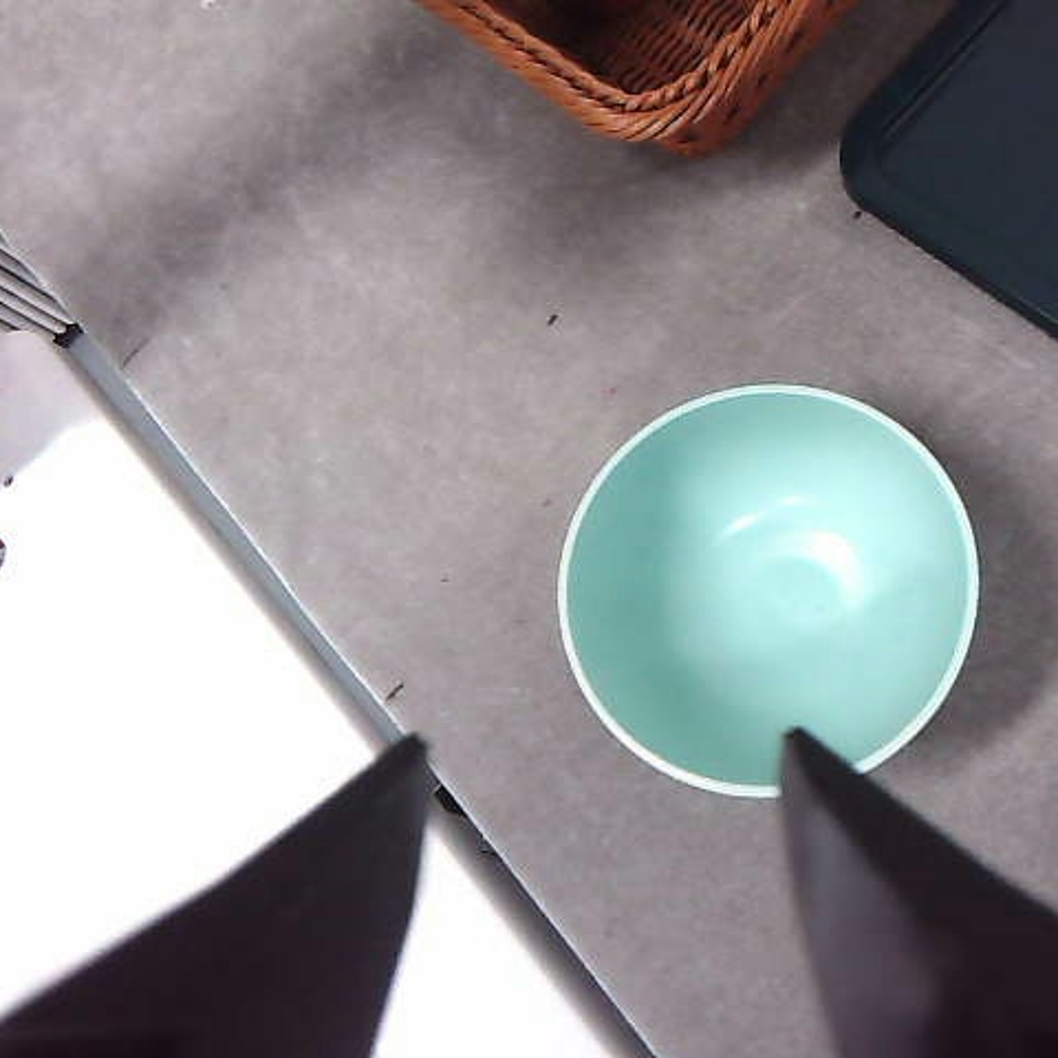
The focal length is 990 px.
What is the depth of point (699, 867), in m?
0.32
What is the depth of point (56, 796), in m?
0.41
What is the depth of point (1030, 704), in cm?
30.1
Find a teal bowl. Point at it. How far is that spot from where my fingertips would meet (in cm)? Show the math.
Where the fingertips would meet: at (607, 764), depth ≈ 12.3 cm
Teal bowl: at (770, 583), depth ≈ 32.9 cm
Forward = object depth - fingertip depth = 32.9 - 12.3 = 20.6 cm
Right of the fingertips ≈ 5.6 cm
Down from the fingertips ≈ -1.1 cm
Straight-line distance = sqrt(forward^2 + right^2 + down^2) = sqrt(20.6^2 + 5.6^2 + (-1.1)^2) = 21.4 cm
